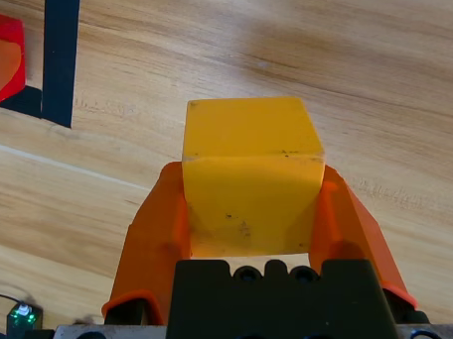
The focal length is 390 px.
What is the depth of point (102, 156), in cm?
25.2
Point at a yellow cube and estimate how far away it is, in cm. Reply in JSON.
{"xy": [252, 151], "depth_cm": 11.6}
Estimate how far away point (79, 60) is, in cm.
22.5
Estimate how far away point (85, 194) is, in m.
0.268
